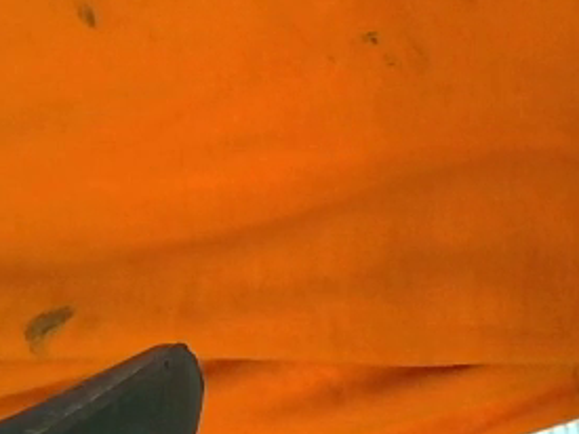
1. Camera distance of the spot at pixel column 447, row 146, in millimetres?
244
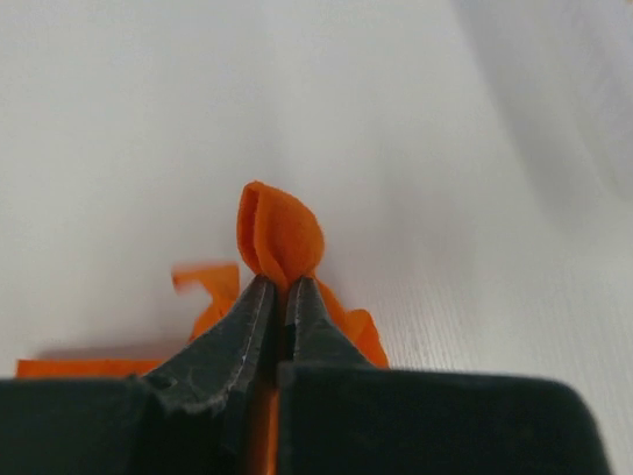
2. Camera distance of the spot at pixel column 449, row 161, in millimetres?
309
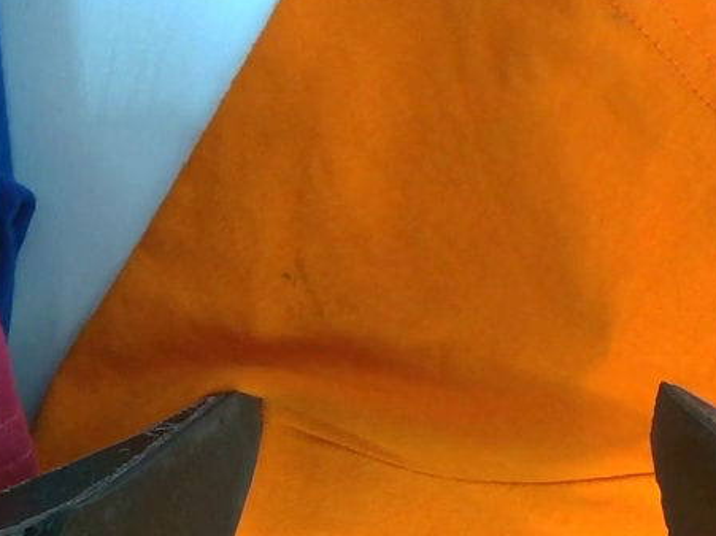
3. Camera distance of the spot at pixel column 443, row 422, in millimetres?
155
